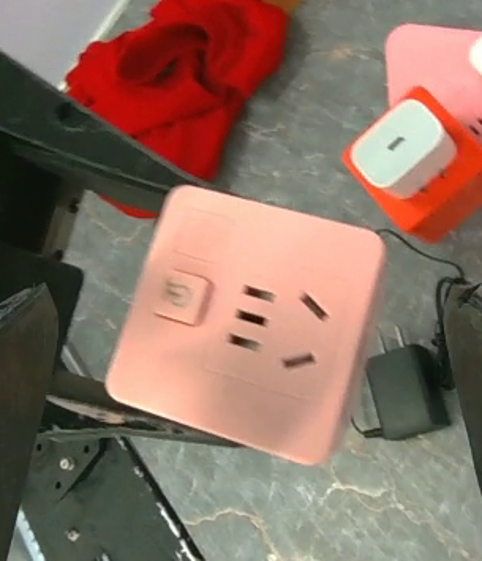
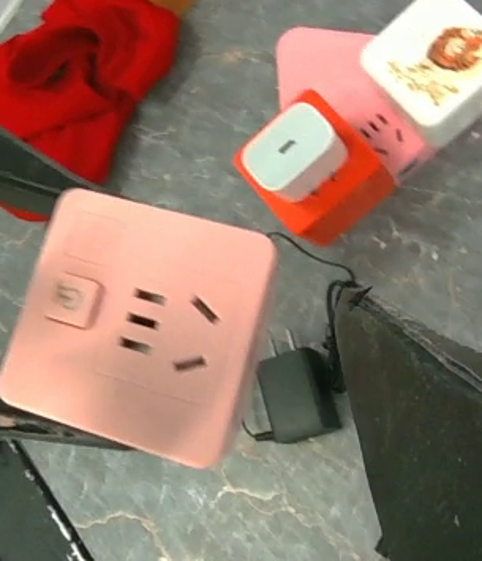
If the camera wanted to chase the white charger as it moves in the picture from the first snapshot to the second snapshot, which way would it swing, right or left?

Left.

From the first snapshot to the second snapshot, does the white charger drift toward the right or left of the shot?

Left.

